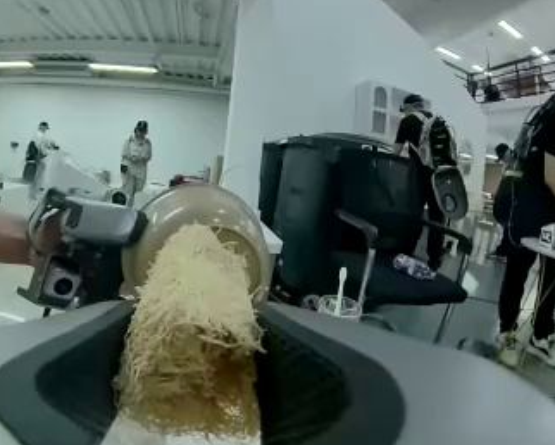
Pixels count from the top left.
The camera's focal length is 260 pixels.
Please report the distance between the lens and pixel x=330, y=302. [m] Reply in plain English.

Its depth is about 0.63 meters.

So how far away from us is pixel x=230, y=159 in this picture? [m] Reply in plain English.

Around 1.83 meters.

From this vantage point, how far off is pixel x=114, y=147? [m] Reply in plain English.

Pixel x=114, y=147 sits about 4.16 meters away.

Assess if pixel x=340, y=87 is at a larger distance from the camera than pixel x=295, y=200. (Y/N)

Y

